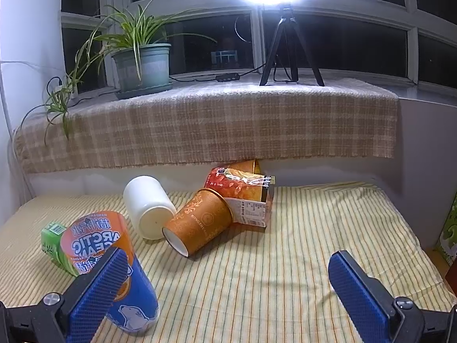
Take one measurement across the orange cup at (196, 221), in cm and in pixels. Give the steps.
Actual span: about 6.0 cm
Opposite edges: (182, 207), (213, 238)
Apparent span = sqrt((213 - 182)^2 + (238 - 207)^2) = 44 px
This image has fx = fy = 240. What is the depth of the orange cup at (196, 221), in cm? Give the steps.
Depth = focal length * actual span / apparent span = 240 * 6.0 / 44 = 32.7 cm
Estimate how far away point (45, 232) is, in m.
0.295
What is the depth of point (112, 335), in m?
0.208
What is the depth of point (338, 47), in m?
0.990
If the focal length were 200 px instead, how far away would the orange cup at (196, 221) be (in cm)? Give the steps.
Depth = focal length * actual span / apparent span = 200 * 6.0 / 44 = 27.3 cm
